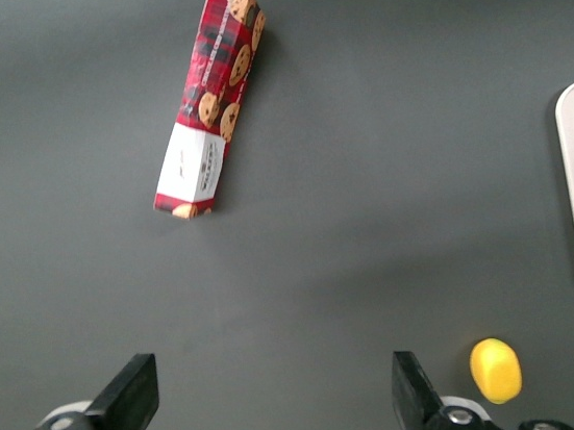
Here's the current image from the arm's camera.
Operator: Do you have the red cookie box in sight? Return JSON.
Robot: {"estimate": true}
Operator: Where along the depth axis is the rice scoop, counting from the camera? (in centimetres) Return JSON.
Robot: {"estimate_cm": null}
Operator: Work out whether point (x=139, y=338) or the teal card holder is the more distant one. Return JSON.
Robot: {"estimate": null}
